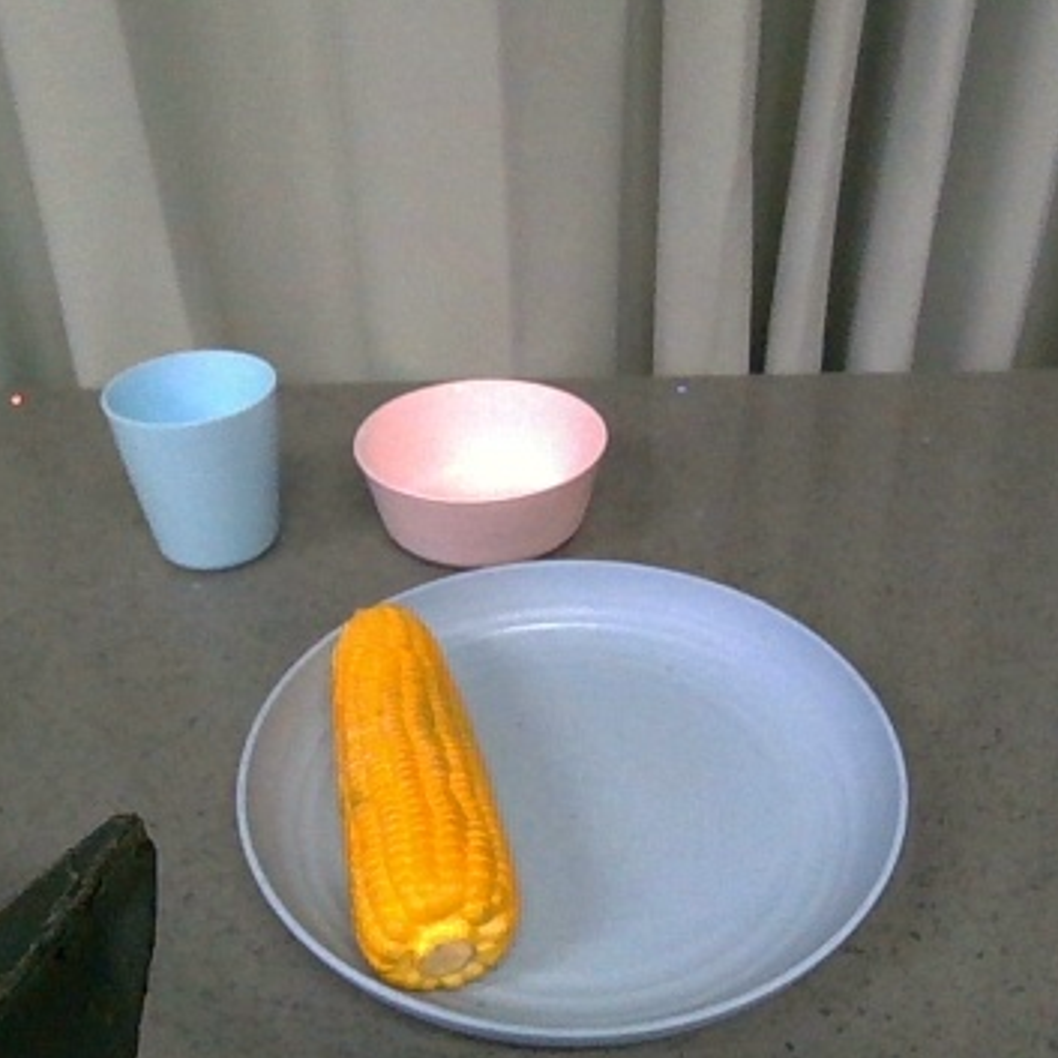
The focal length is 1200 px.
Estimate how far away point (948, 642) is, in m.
0.495
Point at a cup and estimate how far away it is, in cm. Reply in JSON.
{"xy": [175, 457], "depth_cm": 50.3}
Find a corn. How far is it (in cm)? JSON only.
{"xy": [430, 858], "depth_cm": 33.9}
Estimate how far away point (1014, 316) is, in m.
0.712
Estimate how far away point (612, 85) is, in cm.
64.2
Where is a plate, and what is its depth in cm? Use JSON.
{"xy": [696, 762], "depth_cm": 42.8}
